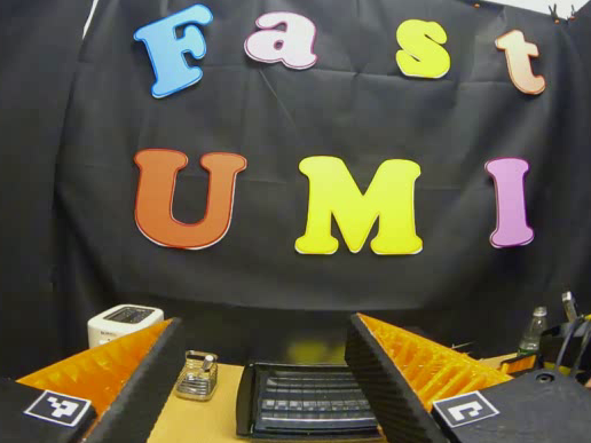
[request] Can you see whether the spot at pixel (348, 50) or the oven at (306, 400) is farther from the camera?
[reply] spot at pixel (348, 50)
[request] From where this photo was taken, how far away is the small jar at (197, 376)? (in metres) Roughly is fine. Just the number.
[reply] 0.64
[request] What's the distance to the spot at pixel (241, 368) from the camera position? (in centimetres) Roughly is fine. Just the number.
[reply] 80
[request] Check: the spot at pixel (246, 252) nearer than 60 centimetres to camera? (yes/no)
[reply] No
